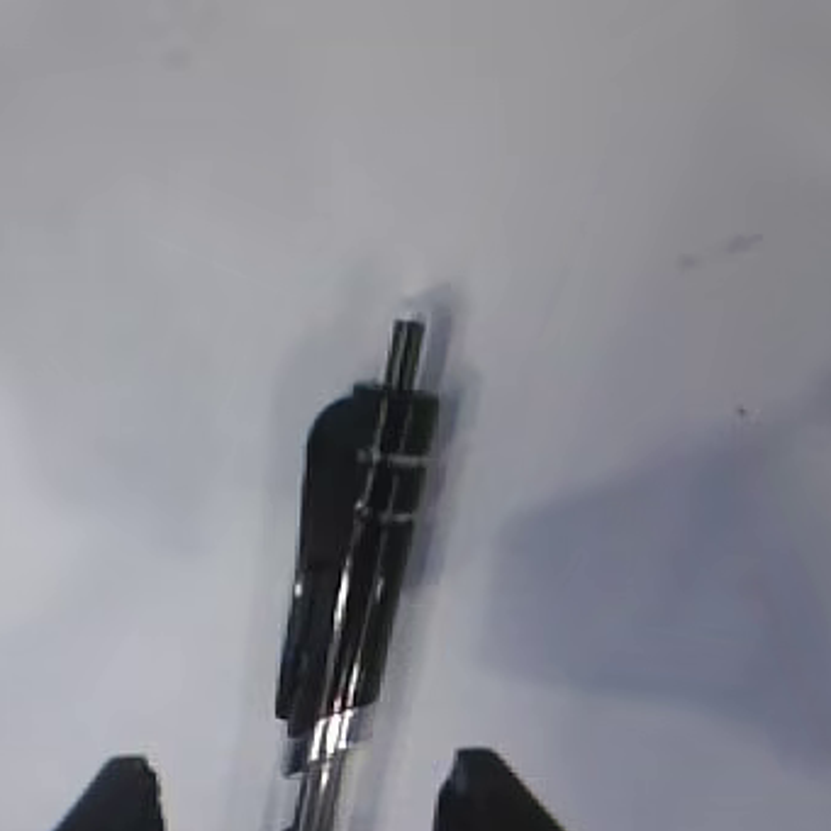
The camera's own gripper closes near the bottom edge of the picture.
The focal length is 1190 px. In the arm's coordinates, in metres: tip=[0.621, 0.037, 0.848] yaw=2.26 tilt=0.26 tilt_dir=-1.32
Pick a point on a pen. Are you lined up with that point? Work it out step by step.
Pen: at (369, 444)
Spot straight below the gripper: (352, 644)
Error right in the picture ≈ 0.001 m
Error up in the picture ≈ 0.026 m
Picture right, in the arm's axes = (cos(yaw), sin(yaw)) = (cos(2.26), sin(2.26)) = (-0.636, 0.772)
Picture up, in the arm's axes = (-sin(yaw), cos(yaw)) = (-0.772, -0.636)
Move = error right · picture right + error up · picture up = 0.001 · (-0.636, 0.772) + 0.026 · (-0.772, -0.636) = (-0.021, -0.016) m
New position = tip + move = (0.621, 0.037) + (-0.021, -0.016) = (0.600, 0.021) m
Distance to move = √((-0.021)² + (-0.016)²) = 0.026 m
Lined up (within 0.02 m)? 0.026 ≥ 0.02, so no
